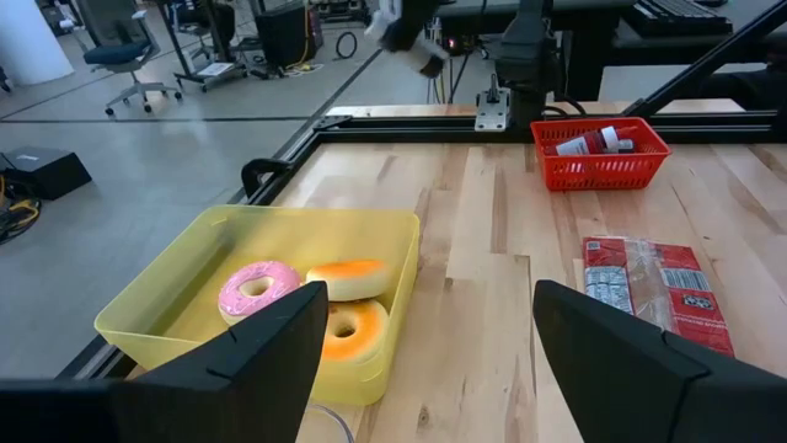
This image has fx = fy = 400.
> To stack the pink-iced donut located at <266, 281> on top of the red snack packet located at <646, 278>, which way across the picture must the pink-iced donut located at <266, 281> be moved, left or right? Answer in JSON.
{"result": "right"}
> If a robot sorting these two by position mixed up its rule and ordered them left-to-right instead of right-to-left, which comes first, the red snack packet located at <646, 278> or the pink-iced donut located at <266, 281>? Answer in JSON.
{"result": "the pink-iced donut"}
